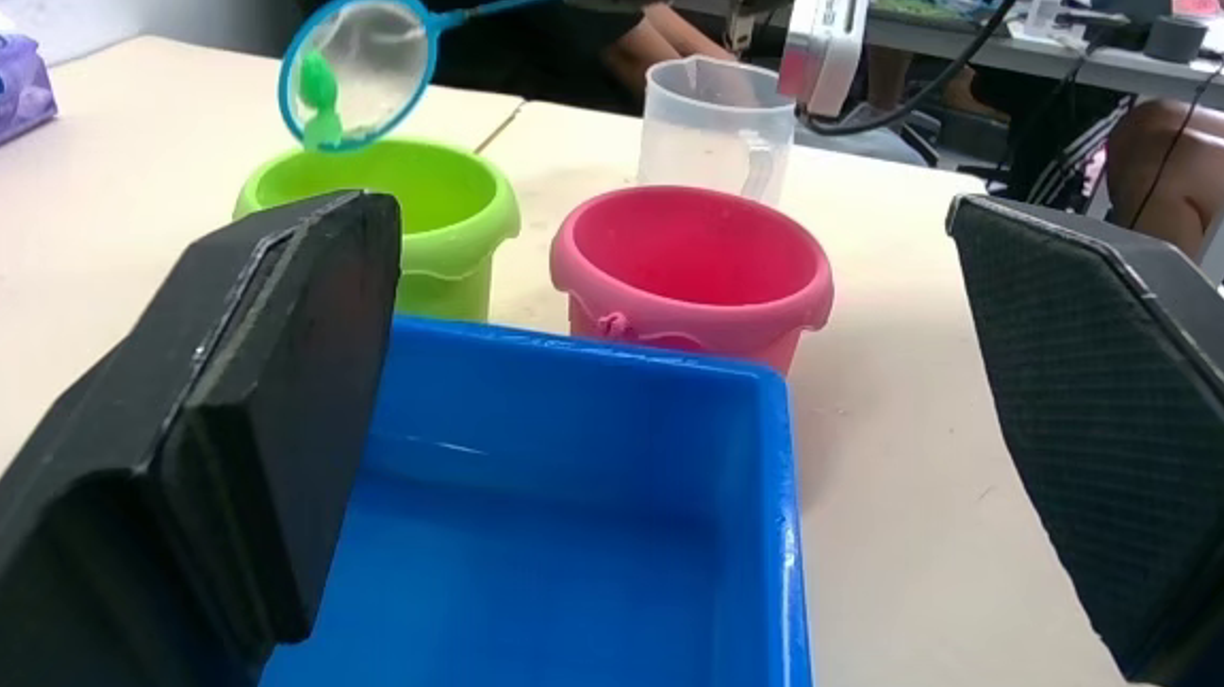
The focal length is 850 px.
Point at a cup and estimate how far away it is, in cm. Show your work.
Location: (718, 126)
Edge pixels: (643, 115), (792, 139)
Size in pixels = √((792 − 643)² + (139 − 115)²) = 151 px
True size ≈ 8.5 cm
Depth = focal length × true size / size in pixels = 850 × 8.5 / 151 = 47.8 cm
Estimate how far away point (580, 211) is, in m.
0.371
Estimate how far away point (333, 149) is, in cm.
38.2
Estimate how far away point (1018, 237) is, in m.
0.085
